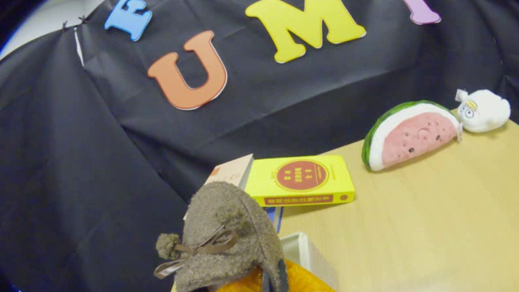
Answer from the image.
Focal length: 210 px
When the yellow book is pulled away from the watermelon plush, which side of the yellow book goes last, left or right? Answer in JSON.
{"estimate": "right"}
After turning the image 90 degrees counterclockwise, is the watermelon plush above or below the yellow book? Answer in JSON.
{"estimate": "above"}
